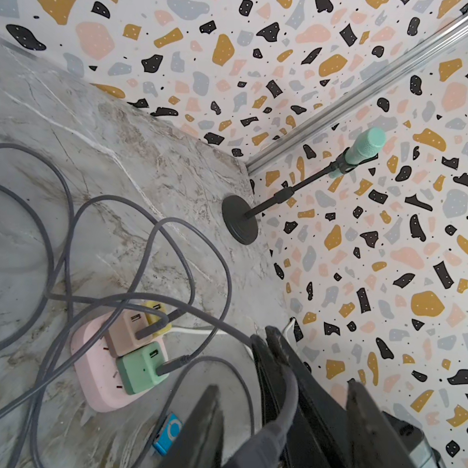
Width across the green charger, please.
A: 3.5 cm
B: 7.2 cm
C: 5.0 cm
C
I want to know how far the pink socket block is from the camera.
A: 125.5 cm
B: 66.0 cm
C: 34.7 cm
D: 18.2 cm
C
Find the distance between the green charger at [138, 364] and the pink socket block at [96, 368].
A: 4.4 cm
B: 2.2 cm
A
